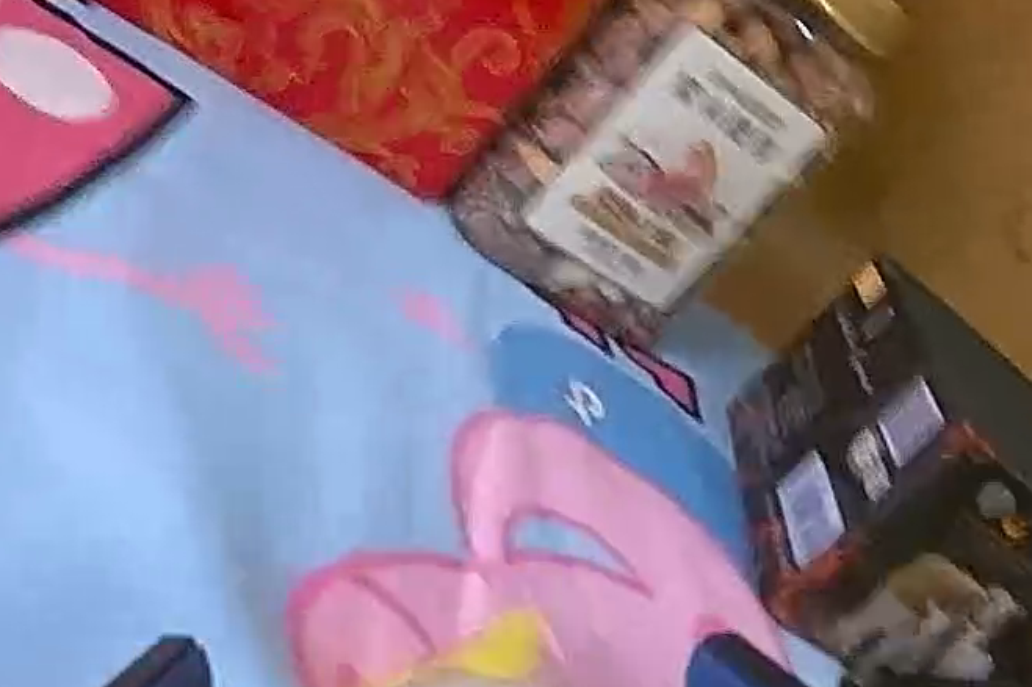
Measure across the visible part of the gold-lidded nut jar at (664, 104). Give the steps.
Real size ≈ 8.5 cm
Endpoints: (588, 29), (768, 206)
Size in pixels = √((768 - 588)² + (206 - 29)²) = 252 px
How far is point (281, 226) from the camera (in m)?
0.311
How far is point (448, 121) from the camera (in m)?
0.377
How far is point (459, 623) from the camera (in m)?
0.244
